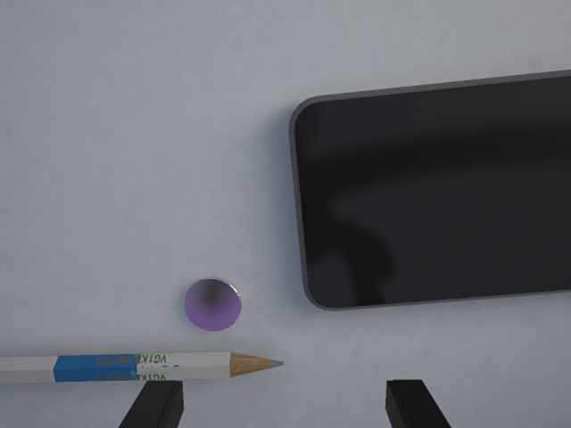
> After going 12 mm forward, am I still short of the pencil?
Yes.
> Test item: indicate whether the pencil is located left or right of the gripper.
Left.
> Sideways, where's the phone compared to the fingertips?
50 mm to the right.
